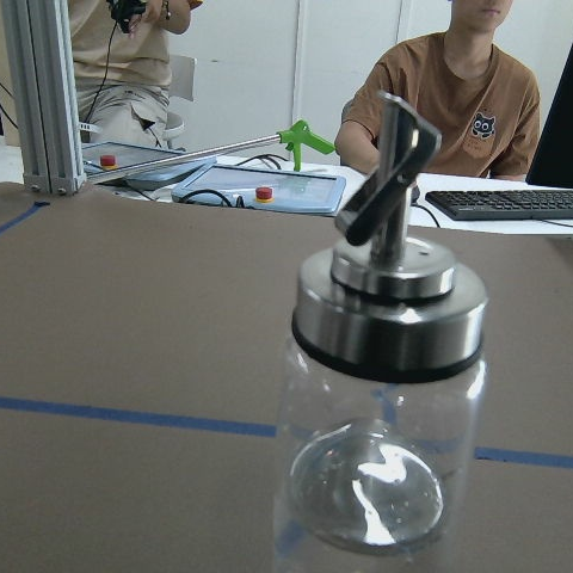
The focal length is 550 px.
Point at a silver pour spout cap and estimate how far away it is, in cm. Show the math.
Pixel: (388, 310)
Edge pixels: (379, 380), (419, 116)
Span in pixels = √((419 − 379)² + (380 − 116)²) = 267 px
Physical span ≈ 6.3 cm
Depth = focal length × physical span / span in pixels = 550 × 6.3 / 267 = 13.0 cm
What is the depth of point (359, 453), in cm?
14.4
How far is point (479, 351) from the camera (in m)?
0.144
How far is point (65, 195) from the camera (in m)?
0.671
